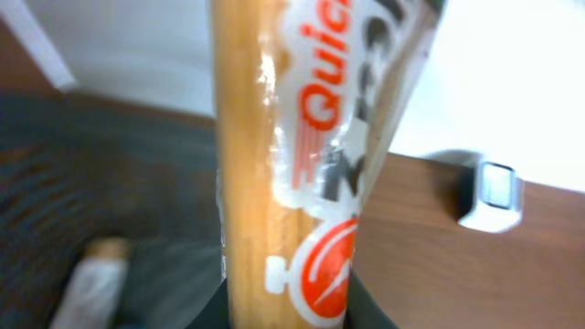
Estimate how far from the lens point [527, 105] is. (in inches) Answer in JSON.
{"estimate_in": 19}
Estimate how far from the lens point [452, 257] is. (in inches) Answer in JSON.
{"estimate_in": 22}
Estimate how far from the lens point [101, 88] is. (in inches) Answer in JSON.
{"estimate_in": 20}
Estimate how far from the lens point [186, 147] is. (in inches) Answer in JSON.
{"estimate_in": 21}
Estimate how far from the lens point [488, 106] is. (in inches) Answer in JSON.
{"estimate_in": 19}
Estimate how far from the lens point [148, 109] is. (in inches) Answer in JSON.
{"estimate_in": 21}
